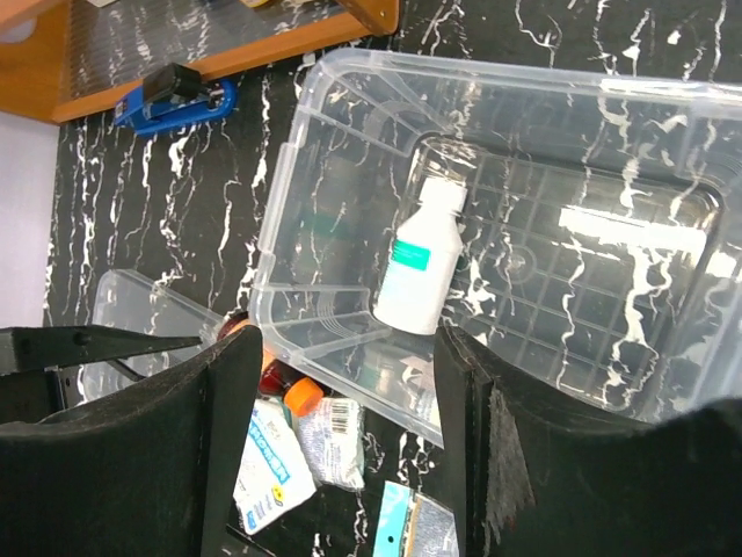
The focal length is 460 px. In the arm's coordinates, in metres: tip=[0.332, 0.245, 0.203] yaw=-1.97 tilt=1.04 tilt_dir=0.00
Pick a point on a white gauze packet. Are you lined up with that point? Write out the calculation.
White gauze packet: pixel (331, 432)
Spot straight below the gripper: (505, 315)
Gap right in the image ≈ -0.136 m
Gap up in the image ≈ -0.094 m
Image right, in the arm's axes = (cos(yaw), sin(yaw)) = (cos(-1.97), sin(-1.97)) = (-0.389, -0.921)
Image up, in the arm's axes = (-sin(yaw), cos(yaw)) = (0.921, -0.389)
Move = gap right × image right + gap up × image up = -0.136 × (-0.389, -0.921) + (-0.094) × (0.921, -0.389) = (-0.034, 0.162) m
Target = tip + move = (0.332, 0.245) + (-0.034, 0.162) = (0.298, 0.407) m
Distance to move = √((-0.034)² + 0.162²) = 0.166 m
Lined up (within 0.02 m)? 0.166 ≥ 0.02, so no
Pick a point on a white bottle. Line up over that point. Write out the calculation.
White bottle: pixel (426, 248)
Spot straight below the gripper: (505, 315)
Gap right in the image ≈ -0.037 m
Gap up in the image ≈ 0.044 m
Image right, in the arm's axes = (cos(yaw), sin(yaw)) = (cos(-1.97), sin(-1.97)) = (-0.389, -0.921)
Image up, in the arm's axes = (-sin(yaw), cos(yaw)) = (0.921, -0.389)
Move = gap right × image right + gap up × image up = -0.037 × (-0.389, -0.921) + 0.044 × (0.921, -0.389) = (0.055, 0.017) m
Target = tip + move = (0.332, 0.245) + (0.055, 0.017) = (0.387, 0.262) m
Distance to move = √(0.055² + 0.017²) = 0.058 m
Already lined up (within 0.02 m)? 0.058 ≥ 0.02, so no
